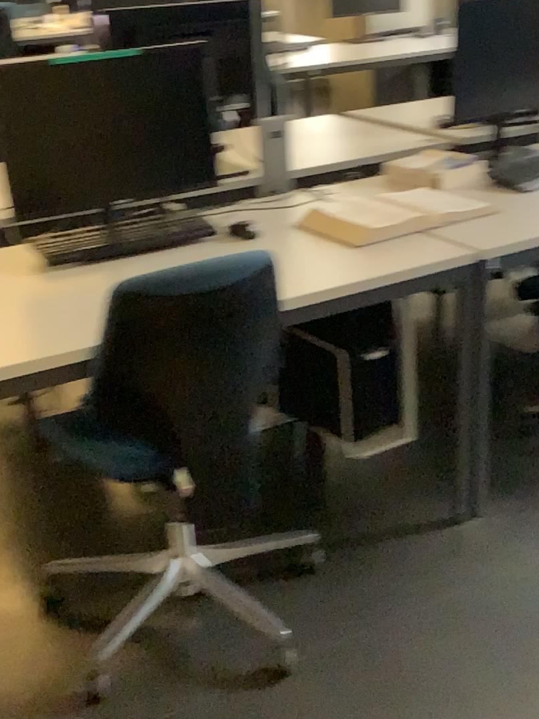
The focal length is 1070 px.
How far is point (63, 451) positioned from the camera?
87.6 inches

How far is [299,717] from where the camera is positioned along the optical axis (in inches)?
83.3

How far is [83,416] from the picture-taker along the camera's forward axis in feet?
7.05

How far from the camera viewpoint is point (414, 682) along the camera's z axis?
86.2 inches

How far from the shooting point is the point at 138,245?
8.91 ft

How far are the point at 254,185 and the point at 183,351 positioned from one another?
49.8 inches

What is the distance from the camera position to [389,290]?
7.66 ft

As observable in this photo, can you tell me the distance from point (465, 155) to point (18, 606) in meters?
2.04

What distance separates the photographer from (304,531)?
8.33ft

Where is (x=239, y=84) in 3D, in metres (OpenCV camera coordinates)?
(-0.10, -0.91, 3.55)

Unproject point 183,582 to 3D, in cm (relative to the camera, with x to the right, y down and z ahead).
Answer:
(-19, 50, 241)

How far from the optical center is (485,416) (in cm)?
322

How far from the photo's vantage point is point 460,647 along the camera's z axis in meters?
2.29

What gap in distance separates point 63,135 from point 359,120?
1705 mm

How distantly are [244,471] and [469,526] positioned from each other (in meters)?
0.78

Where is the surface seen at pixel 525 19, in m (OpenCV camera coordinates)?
(0.74, -0.98, 3.08)
